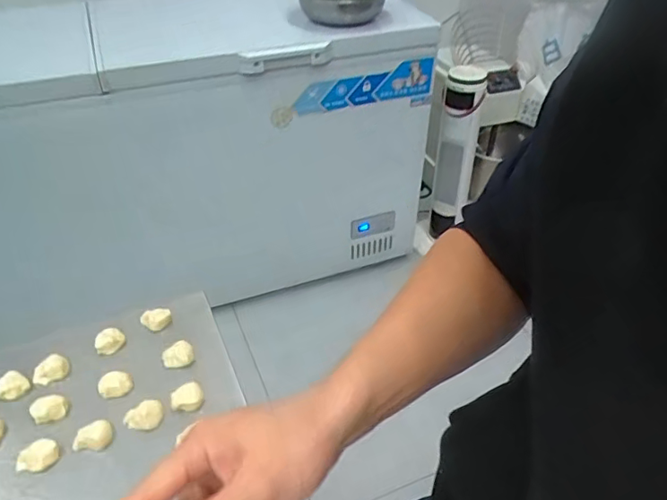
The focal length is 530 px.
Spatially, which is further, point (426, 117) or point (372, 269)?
point (372, 269)

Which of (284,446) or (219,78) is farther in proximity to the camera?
(219,78)

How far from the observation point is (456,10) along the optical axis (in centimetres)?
179.8

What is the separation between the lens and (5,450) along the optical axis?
0.445 m

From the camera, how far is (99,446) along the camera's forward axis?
1.443 ft

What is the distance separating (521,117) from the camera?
2.118 meters

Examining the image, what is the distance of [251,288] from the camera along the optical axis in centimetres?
187.4

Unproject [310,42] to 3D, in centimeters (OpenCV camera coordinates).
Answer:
(-6.1, -55.3, 141.3)

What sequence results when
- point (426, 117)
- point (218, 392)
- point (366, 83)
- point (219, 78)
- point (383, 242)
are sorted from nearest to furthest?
point (218, 392), point (219, 78), point (366, 83), point (426, 117), point (383, 242)

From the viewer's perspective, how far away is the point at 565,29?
2087 mm

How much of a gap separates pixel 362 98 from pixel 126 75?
0.627 meters

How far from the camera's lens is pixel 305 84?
146.5 cm

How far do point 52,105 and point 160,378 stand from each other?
3.201 ft

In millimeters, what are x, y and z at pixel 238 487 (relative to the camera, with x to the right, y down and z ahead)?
(-53, 132, 296)

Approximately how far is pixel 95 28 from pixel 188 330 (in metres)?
1.027

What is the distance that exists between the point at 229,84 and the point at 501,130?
1171 mm

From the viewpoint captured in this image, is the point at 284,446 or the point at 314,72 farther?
the point at 314,72

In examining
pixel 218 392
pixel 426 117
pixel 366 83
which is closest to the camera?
pixel 218 392

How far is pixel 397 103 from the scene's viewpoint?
156.8 centimetres

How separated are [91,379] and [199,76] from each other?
97.8 centimetres

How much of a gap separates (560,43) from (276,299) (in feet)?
4.891

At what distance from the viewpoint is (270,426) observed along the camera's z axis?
1.056 feet

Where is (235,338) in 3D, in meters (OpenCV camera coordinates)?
(-0.300, 0.270, 1.621)
